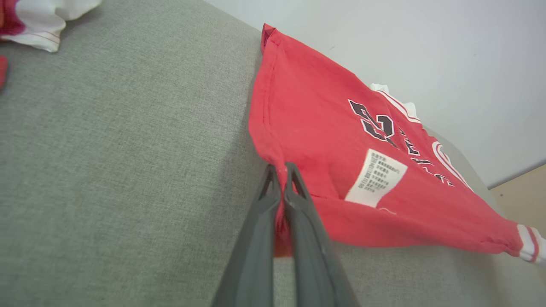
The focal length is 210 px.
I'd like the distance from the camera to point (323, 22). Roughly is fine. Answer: About 52 cm.
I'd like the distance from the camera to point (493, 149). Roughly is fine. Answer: About 89 cm.
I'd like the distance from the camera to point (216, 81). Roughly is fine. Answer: About 20 cm.
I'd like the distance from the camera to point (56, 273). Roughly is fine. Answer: About 9 cm.
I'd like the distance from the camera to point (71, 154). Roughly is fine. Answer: About 11 cm.
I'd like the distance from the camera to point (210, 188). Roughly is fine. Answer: About 14 cm.
